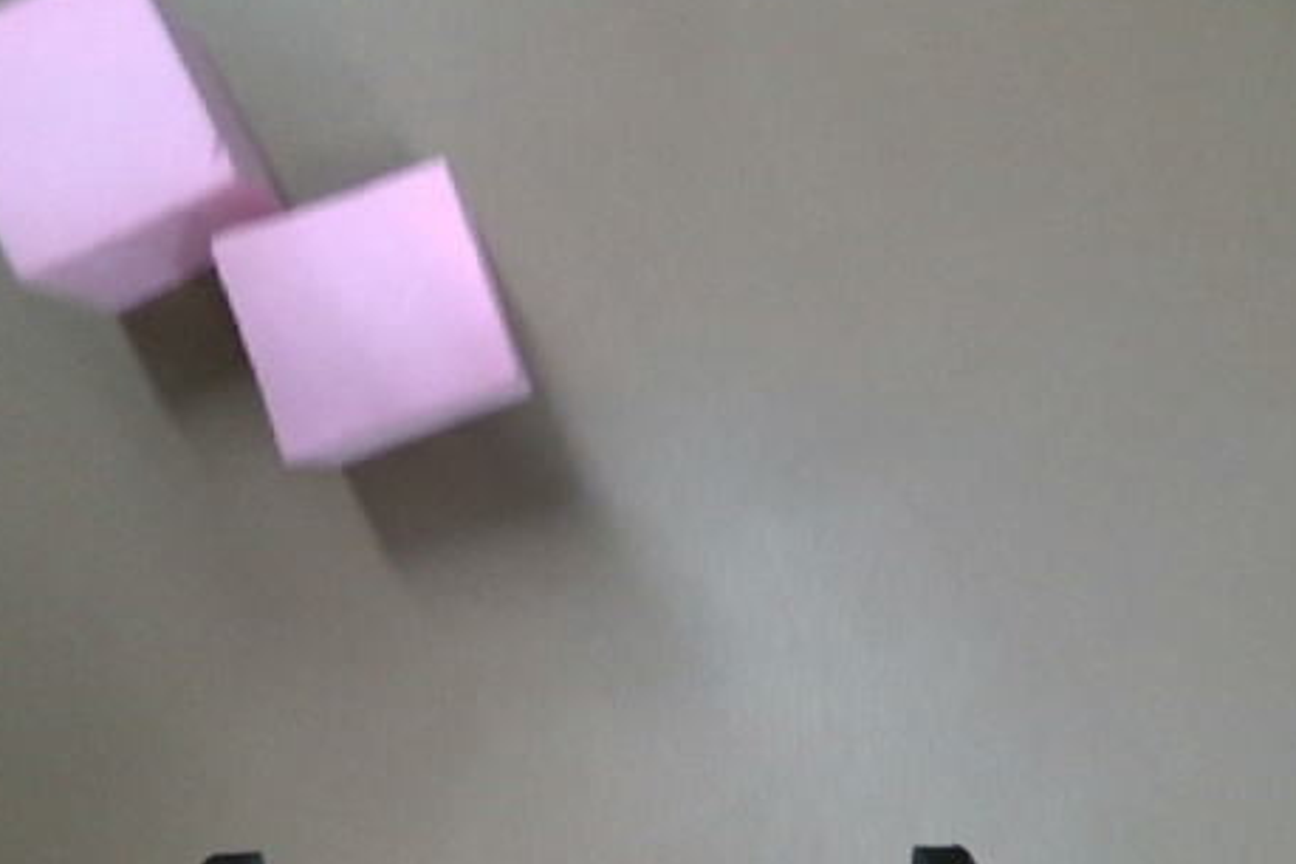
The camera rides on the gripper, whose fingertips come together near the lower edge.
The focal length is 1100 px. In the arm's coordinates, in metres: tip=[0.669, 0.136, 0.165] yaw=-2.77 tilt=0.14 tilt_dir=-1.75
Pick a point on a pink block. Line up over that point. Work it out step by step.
Pink block: at (88, 122)
Going straight down, the gripper lands at: (581, 663)
Gap right in the picture: about -0.120 m
Gap up in the picture: about 0.147 m
Picture right, in the arm's axes = (cos(yaw), sin(yaw)) = (cos(-2.77), sin(-2.77)) = (-0.932, -0.363)
Picture up, in the arm's axes = (-sin(yaw), cos(yaw)) = (0.363, -0.932)
Move = gap right * picture right + gap up * picture up = -0.120 * (-0.932, -0.363) + 0.147 * (0.363, -0.932) = (0.165, -0.093) m
New position = tip + move = (0.669, 0.136) + (0.165, -0.093) = (0.834, 0.043) m
Distance to move = sqrt(0.165^2 + (-0.093)^2) = 0.189 m
Lined up to begin with (within 0.02 m)? 0.189 >= 0.02, so no
